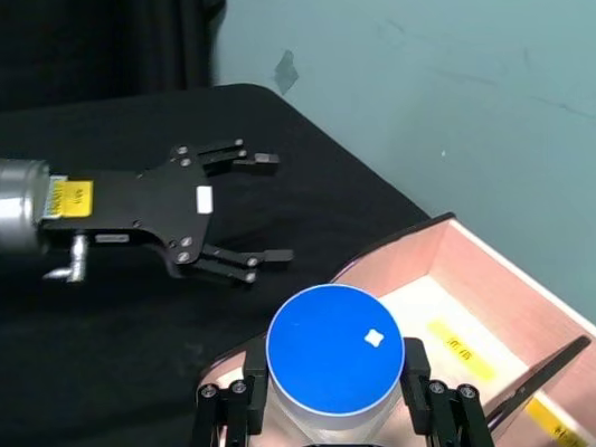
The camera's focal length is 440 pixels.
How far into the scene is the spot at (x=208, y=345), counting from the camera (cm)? I'd estimate 36 centimetres.
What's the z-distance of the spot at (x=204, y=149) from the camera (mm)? 309 millimetres, roughly.
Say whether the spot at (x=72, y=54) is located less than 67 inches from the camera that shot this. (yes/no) Yes.
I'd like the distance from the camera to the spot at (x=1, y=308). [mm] 367 millimetres or so.
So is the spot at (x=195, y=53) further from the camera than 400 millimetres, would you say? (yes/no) Yes.
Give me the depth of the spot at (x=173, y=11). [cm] About 79 centimetres from the camera.
